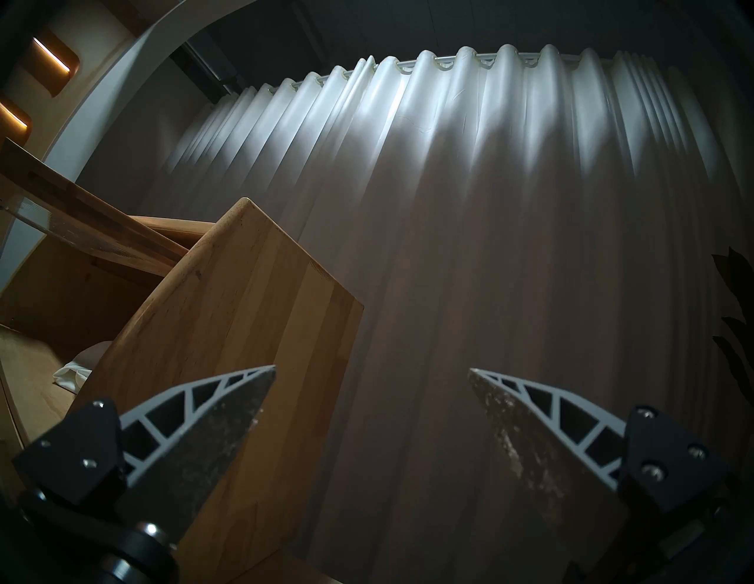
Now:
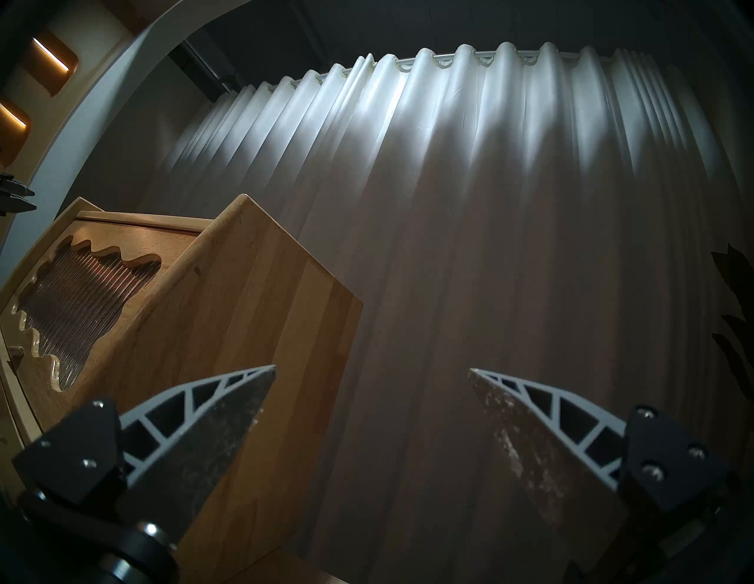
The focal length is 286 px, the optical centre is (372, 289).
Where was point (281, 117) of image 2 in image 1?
[282, 119]
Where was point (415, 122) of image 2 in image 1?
[416, 124]
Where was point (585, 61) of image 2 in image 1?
[586, 63]
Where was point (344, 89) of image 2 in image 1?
[345, 91]
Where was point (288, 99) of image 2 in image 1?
[289, 101]
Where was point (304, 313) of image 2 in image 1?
[305, 317]
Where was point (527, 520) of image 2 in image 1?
[527, 523]
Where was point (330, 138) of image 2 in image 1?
[331, 140]
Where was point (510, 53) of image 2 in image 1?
[511, 55]
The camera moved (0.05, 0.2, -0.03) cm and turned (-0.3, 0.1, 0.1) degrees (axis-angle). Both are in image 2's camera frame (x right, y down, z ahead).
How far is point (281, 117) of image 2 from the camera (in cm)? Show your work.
Same point in image 1: (282, 119)
Lens distortion: too large to triangulate
Depth ≈ 174.8 cm
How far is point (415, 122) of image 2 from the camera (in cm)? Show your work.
Same point in image 1: (416, 124)
Lens distortion: too large to triangulate
Depth ≈ 137.9 cm
